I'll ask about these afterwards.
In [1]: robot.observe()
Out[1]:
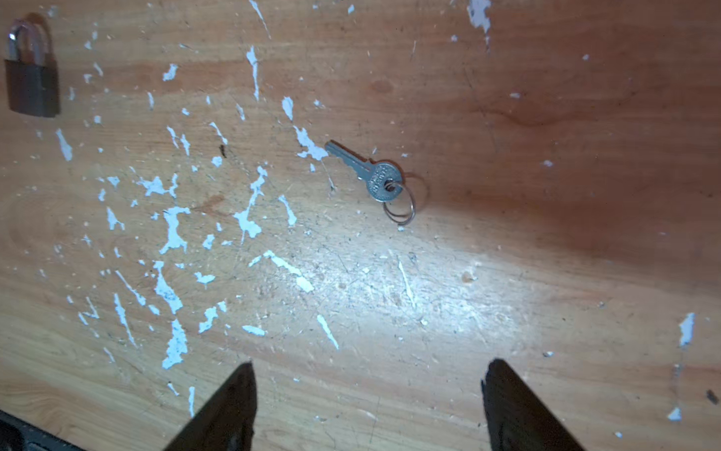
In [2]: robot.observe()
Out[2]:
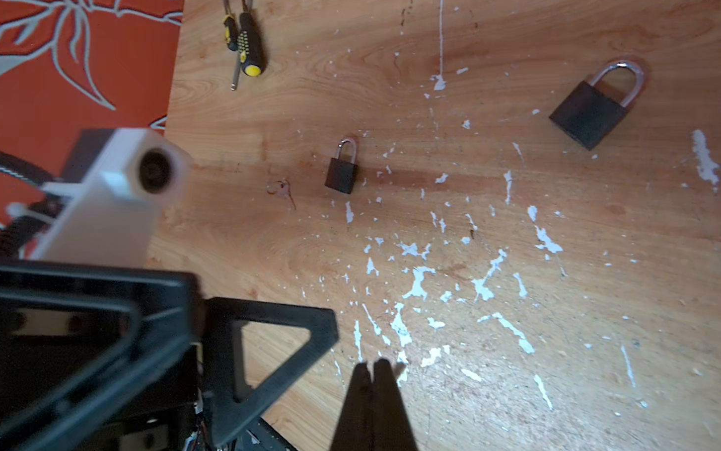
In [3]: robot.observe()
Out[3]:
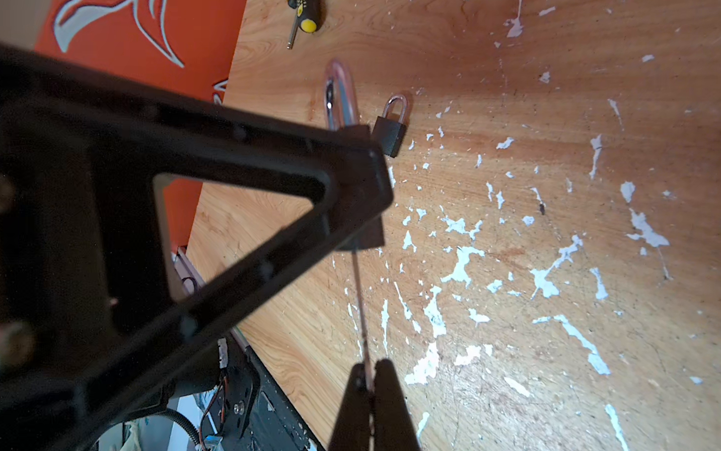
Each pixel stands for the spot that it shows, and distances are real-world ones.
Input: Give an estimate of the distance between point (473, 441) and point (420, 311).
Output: 78mm
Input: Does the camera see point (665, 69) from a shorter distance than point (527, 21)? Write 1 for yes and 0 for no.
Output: 1
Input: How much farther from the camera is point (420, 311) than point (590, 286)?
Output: 79mm
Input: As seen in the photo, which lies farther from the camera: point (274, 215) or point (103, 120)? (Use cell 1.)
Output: Point (103, 120)
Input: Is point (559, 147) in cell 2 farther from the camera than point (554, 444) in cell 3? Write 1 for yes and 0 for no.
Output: 1
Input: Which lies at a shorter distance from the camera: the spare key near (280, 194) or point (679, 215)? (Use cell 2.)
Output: Point (679, 215)
